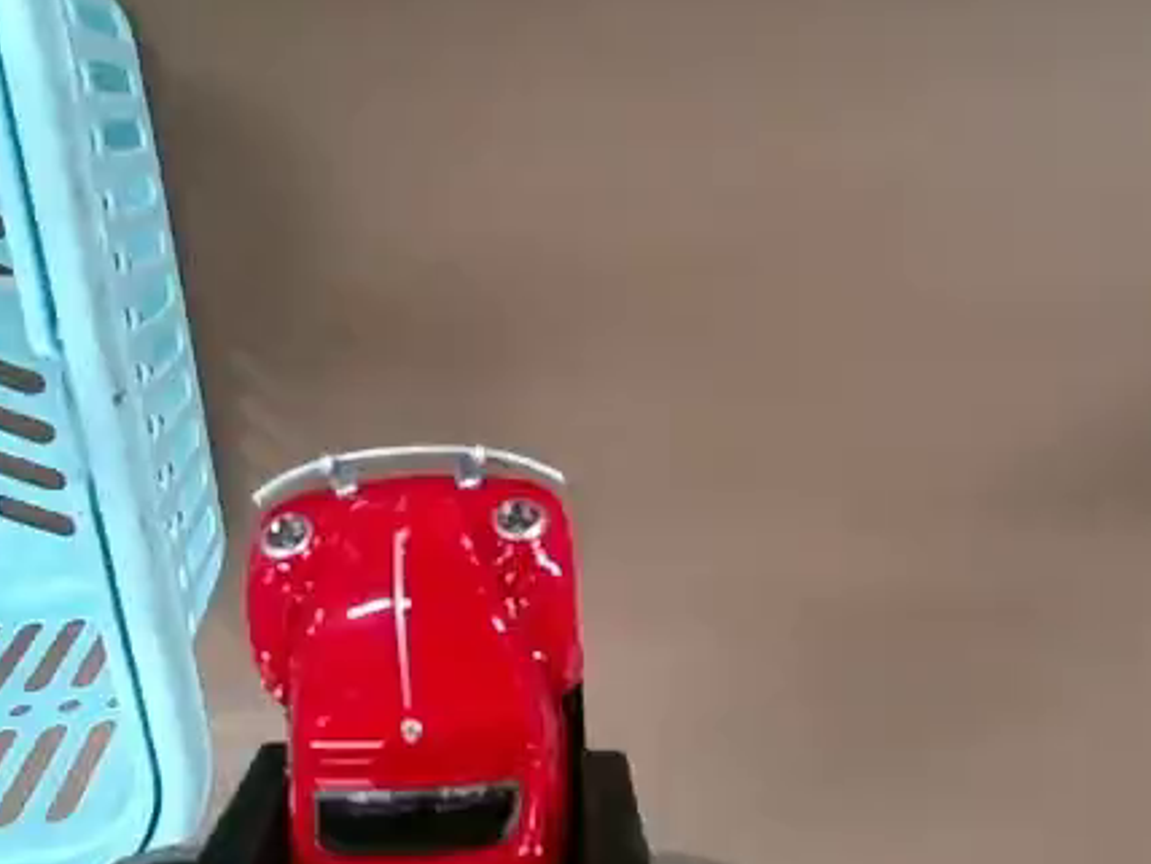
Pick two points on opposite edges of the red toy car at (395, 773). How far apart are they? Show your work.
Physical span: about 3.6 cm
Edge pixels: (292, 780), (576, 761)
Span in pixels = sqrt((576 - 292)^2 + (780 - 761)^2) = 285 px
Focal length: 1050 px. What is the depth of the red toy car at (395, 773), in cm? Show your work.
Distance = focal length * physical span / span in pixels = 1050 * 3.6 / 285 = 13.3 cm
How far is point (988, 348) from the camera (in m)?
0.44
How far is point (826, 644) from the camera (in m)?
0.48
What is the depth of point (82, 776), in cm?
36.3
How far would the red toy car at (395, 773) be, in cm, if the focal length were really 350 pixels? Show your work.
Distance = focal length * physical span / span in pixels = 350 * 3.6 / 285 = 4.4 cm
